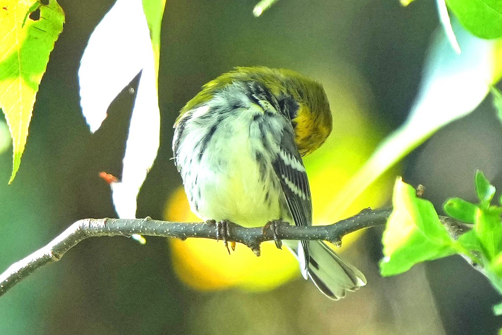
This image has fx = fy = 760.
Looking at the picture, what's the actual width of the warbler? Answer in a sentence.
The warbler measures 6.2 cm across.

